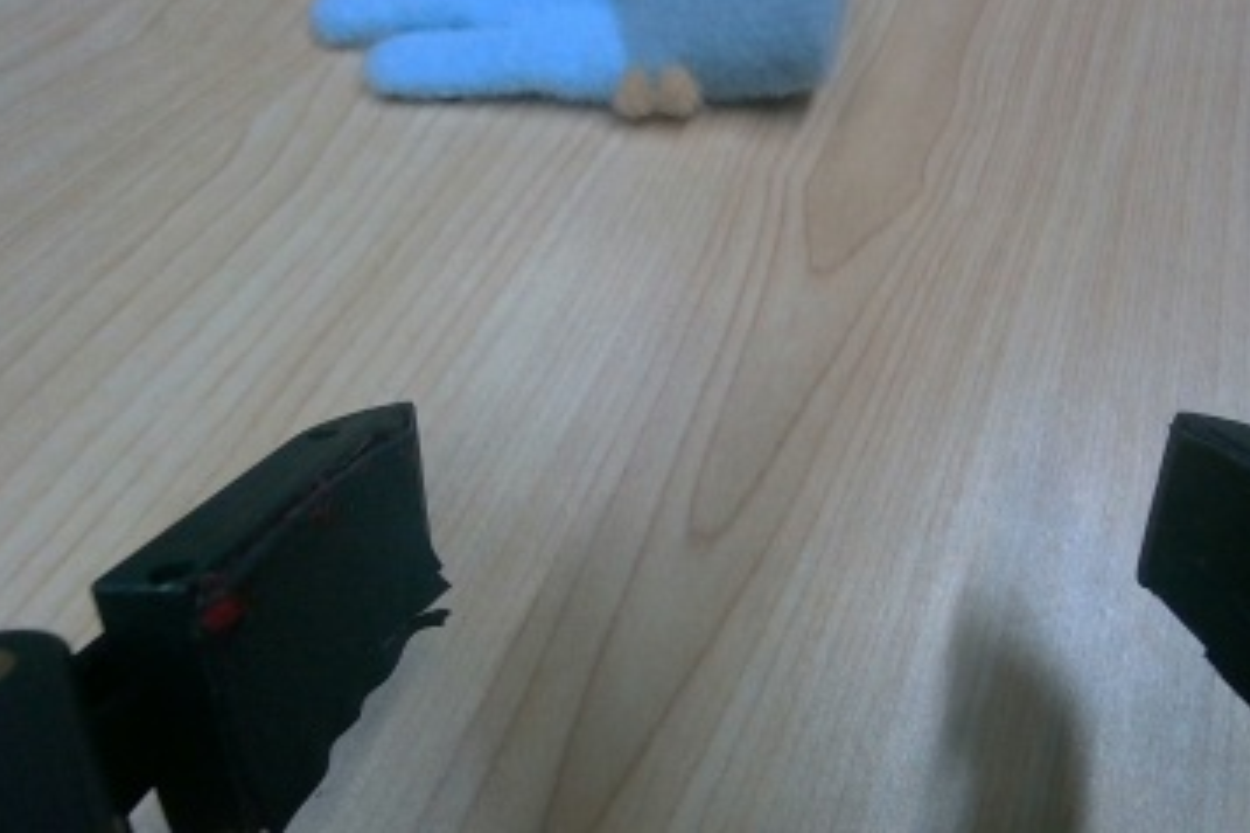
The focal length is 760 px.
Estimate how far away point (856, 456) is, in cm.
12.5
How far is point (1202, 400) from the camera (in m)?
0.131
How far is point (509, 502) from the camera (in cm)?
12.1
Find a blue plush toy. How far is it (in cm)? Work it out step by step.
Position in the image: (646, 54)
Opposite edges: (369, 56), (831, 56)
Size in the image = 831 - 369 = 462 px
Physical size: about 10.3 cm
Depth = focal length * physical size / size in the image = 760 * 10.3 / 462 = 16.9 cm
